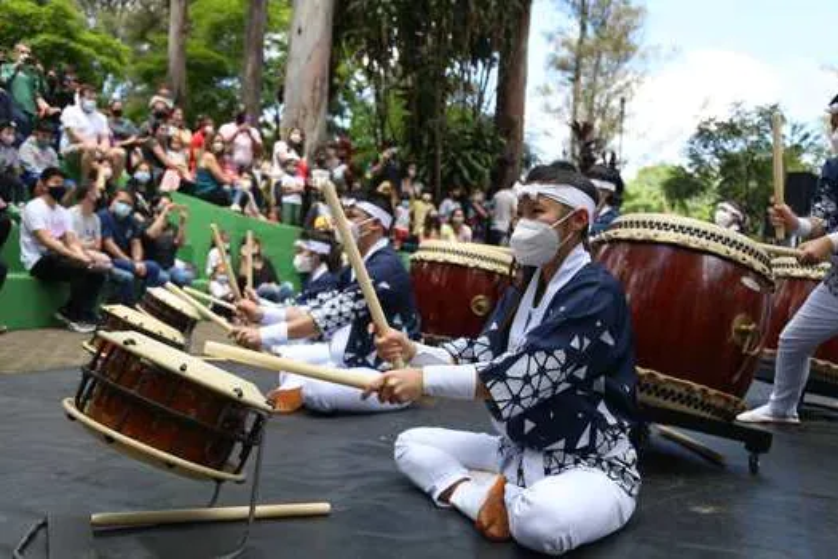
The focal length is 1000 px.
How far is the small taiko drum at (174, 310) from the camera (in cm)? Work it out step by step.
Edge pixels: (144, 292), (196, 326)
Physical size ≈ 27.6 cm
Apparent size = √((196 − 144)² + (326 − 292)²) = 62 px
Depth = focal length × physical size / apparent size = 1000 × 27.6 / 62 = 445.2 cm
